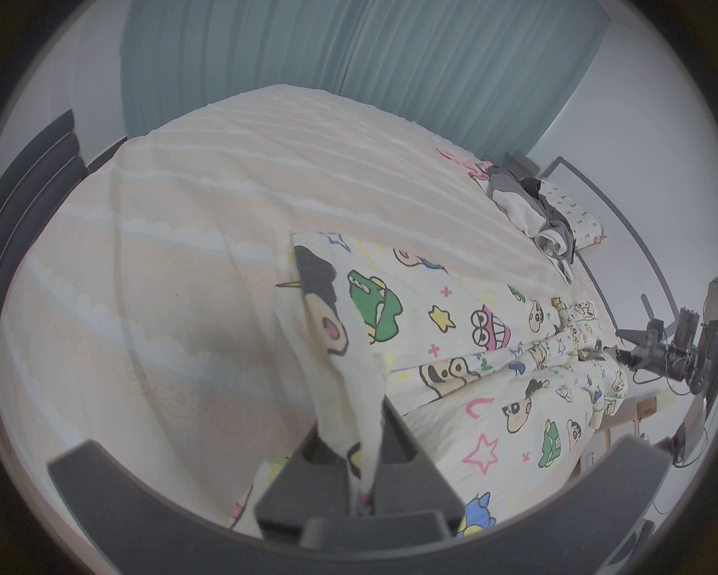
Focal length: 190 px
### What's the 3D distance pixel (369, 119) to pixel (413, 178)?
That's roughly 16.8 inches.

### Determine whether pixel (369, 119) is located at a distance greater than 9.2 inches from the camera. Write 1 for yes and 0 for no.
1

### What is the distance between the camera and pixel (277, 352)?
Depth: 3.7 inches.

